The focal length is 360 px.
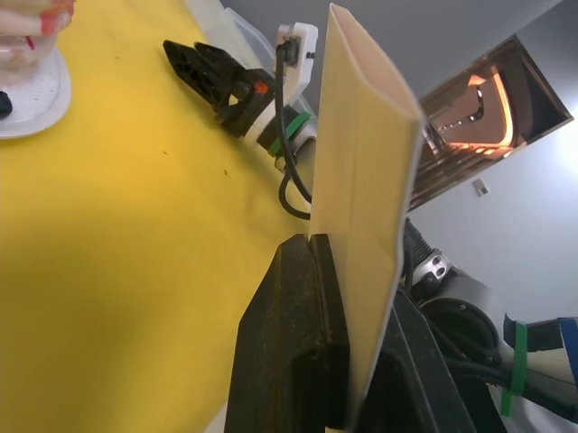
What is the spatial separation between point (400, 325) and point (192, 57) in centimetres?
31.8

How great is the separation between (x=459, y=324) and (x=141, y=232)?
248 mm

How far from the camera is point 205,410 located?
0.168 m

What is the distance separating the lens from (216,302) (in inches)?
8.35

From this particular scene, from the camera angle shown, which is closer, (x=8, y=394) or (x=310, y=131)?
(x=8, y=394)

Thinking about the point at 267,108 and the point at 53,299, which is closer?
the point at 53,299

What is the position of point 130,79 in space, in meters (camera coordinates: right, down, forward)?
(-0.121, -0.100, 0.260)

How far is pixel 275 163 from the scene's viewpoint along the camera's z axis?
356mm

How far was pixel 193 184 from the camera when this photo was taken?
258 millimetres

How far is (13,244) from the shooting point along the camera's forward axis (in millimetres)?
133

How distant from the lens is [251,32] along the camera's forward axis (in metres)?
0.508

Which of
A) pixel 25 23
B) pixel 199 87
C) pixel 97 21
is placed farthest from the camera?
pixel 199 87

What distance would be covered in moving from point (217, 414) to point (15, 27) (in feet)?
0.612

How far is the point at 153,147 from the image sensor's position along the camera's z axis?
0.240m

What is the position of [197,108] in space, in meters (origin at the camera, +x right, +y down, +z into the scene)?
(-0.089, -0.097, 0.324)

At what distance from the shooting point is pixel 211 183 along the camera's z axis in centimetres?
27.9

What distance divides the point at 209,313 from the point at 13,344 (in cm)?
9.7

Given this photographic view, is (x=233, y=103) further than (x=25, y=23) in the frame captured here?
Yes

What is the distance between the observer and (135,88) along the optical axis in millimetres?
259

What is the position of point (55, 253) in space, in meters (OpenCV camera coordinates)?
(-0.099, 0.016, 0.145)

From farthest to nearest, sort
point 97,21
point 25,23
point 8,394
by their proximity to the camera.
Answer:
point 97,21
point 25,23
point 8,394

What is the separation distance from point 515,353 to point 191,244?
26.1 cm

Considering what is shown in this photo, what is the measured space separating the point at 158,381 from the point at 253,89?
0.242 metres
